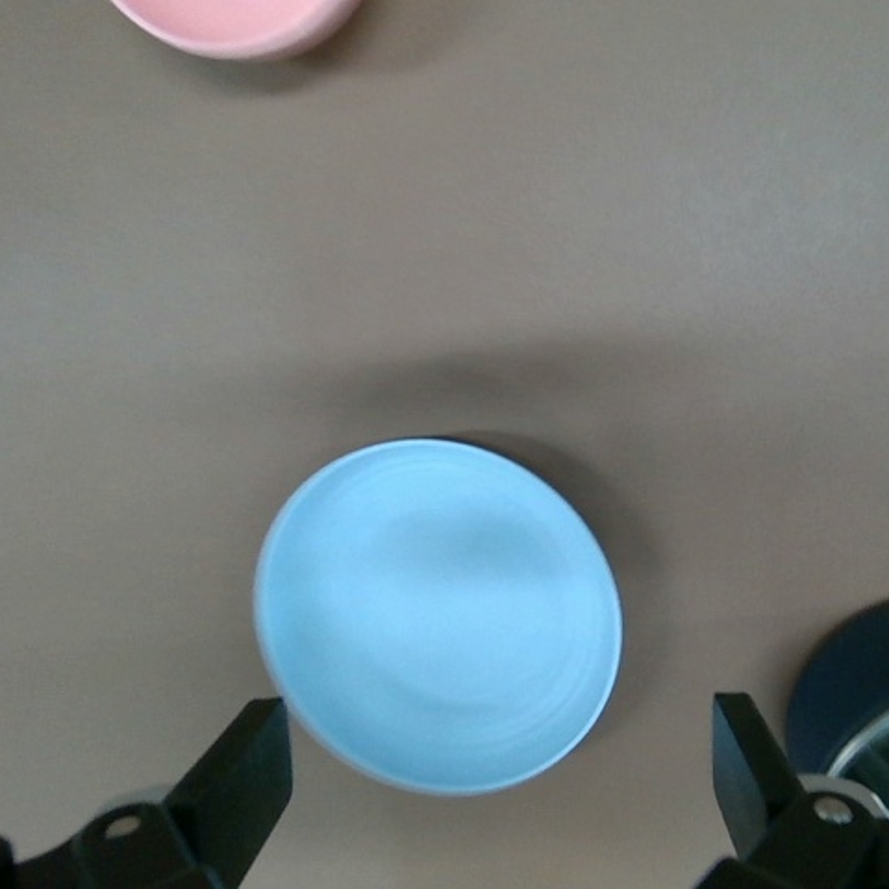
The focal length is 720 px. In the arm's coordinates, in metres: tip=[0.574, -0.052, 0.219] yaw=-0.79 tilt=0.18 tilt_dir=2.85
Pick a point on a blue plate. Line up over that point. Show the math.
Blue plate: pixel (438, 617)
Going straight down, the gripper lands at: (593, 474)
Gap right in the picture ≈ -0.088 m
Gap up in the picture ≈ -0.085 m
Picture right, in the arm's axes = (cos(yaw), sin(yaw)) = (cos(-0.79), sin(-0.79)) = (0.704, -0.710)
Picture up, in the arm's axes = (-sin(yaw), cos(yaw)) = (0.710, 0.704)
Move = gap right × picture right + gap up × picture up = -0.088 × (0.704, -0.710) + (-0.085) × (0.710, 0.704) = (-0.122, 0.003) m
Target = tip + move = (0.574, -0.052) + (-0.122, 0.003) = (0.452, -0.049) m
Distance to move = √((-0.122)² + 0.003²) = 0.122 m
Already lined up (within 0.02 m)? 0.122 ≥ 0.02, so no
